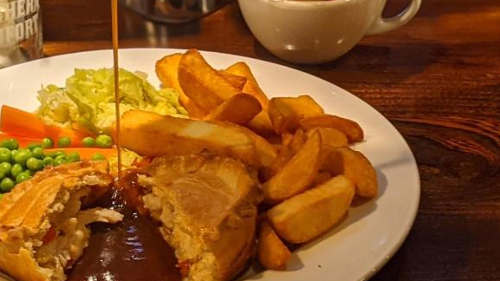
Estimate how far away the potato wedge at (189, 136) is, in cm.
44.5
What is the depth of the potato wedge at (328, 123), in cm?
46.0
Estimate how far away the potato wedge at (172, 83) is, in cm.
53.3
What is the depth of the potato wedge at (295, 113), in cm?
47.5
